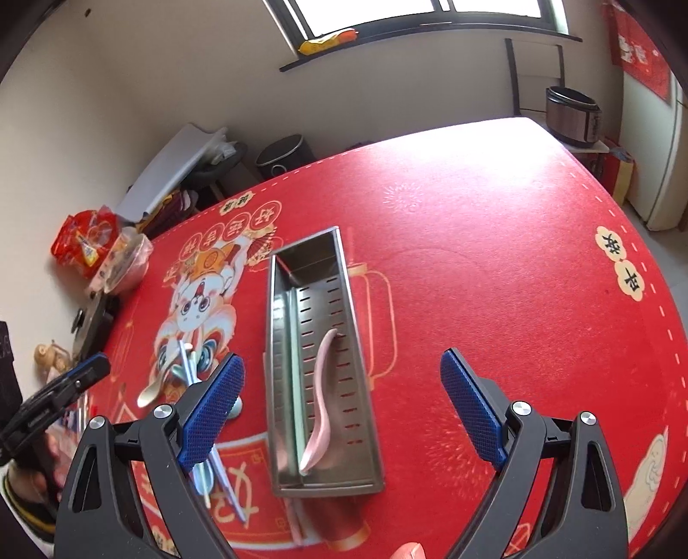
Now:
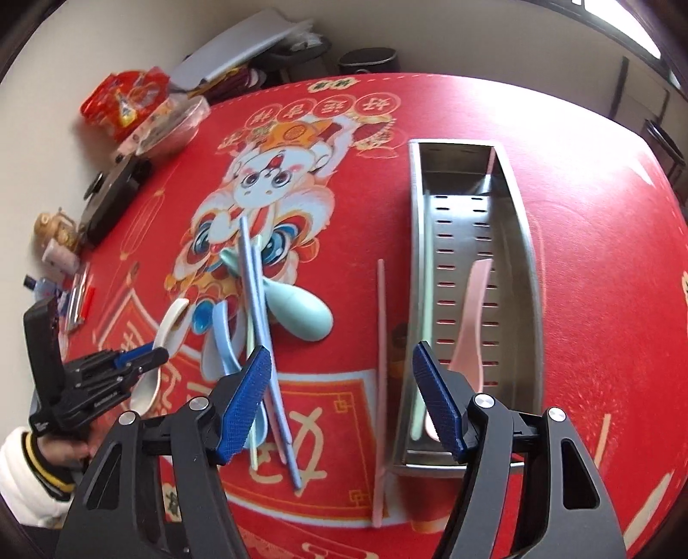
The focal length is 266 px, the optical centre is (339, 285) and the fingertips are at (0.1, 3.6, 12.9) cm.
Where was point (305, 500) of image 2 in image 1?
[251, 530]
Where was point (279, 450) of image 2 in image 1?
[226, 496]
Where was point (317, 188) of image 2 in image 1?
[225, 307]
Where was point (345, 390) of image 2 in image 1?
[256, 447]
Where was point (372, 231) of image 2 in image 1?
[260, 332]
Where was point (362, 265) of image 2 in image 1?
[255, 359]
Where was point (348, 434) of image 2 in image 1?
[264, 478]
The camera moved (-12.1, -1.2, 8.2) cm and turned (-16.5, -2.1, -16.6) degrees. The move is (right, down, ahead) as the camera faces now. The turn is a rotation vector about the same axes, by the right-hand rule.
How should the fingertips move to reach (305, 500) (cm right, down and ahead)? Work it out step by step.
Match in image 1: (251, 530)
Lens distortion: too large to triangulate
Estimated depth ≈ 16.4 cm
Right of the camera ≈ -2.8 cm
Down from the camera ≈ 17.6 cm
Offset = (right, down, depth) - fingertips = (-2.8, 17.6, 16.4) - (0.1, 3.6, 12.9) = (-2.9, 14.0, 3.5) cm
Between the fingers? no
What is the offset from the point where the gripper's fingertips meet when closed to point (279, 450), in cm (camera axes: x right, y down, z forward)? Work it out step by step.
Match in image 1: (226, 496)
Lens distortion: too large to triangulate
Estimated depth ≈ 18.3 cm
Right of the camera ≈ -4.9 cm
Down from the camera ≈ 13.5 cm
Offset = (right, down, depth) - fingertips = (-4.9, 13.5, 18.3) - (0.1, 3.6, 12.9) = (-5.0, 9.9, 5.4) cm
Between the fingers? no
